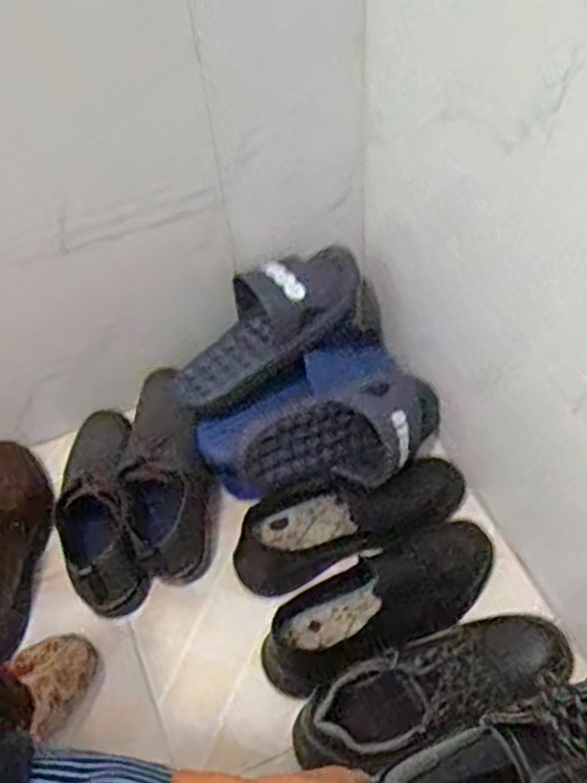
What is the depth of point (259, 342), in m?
0.840
